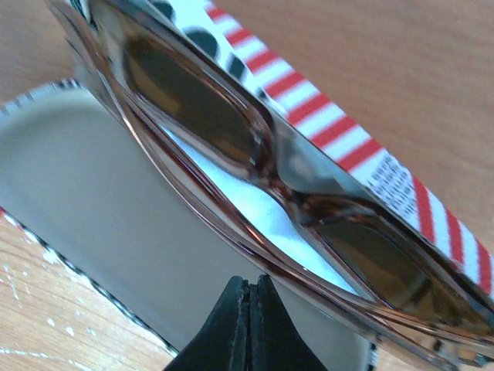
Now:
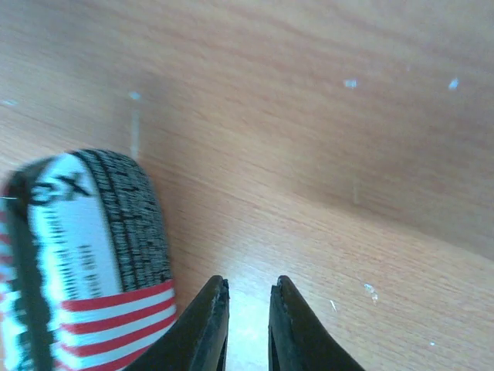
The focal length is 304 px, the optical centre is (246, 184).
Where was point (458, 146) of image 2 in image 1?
[431, 38]
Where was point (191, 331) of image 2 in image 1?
on the gripper
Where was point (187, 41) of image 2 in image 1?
out of view
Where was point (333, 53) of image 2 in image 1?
out of view
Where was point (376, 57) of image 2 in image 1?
out of view
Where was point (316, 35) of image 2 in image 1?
out of view
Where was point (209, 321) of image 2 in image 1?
on the gripper
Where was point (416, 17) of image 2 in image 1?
out of view
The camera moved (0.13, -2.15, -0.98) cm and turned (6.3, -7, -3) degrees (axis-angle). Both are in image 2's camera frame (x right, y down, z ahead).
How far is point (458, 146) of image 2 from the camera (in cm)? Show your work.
Same point in image 1: (431, 38)
Lens distortion: small
Without the rotation = (431, 38) rotated by (-6.3, 7, 3) degrees = (483, 78)
Disparity in y = 78 − 146 = -68 px
Pixels from centre = 78 − 184 = -106 px
Depth = (focal length × move down − pixels from centre × move ahead) / disparity = (304 × (-2.15) − (-106) × (-0.98)) / (-68) = (-653.6 − 103.88) / (-68) = -757.48 / (-68) = 11.1 cm
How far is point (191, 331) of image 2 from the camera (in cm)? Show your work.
Same point in image 1: it moves with the camera, so can't triangulate
Estimated depth ≈ 6.0 cm
